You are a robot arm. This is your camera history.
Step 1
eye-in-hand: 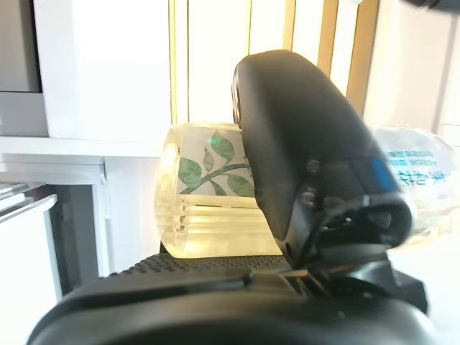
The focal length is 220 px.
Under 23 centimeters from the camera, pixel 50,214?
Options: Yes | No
No

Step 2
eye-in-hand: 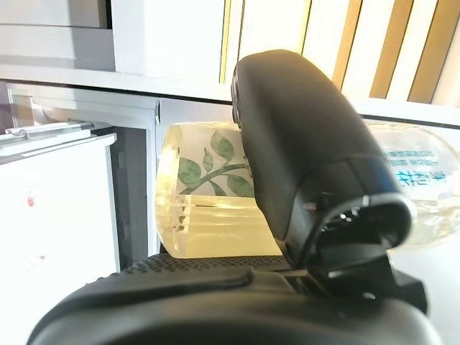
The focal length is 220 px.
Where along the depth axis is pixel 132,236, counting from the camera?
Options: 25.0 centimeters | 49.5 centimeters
49.5 centimeters

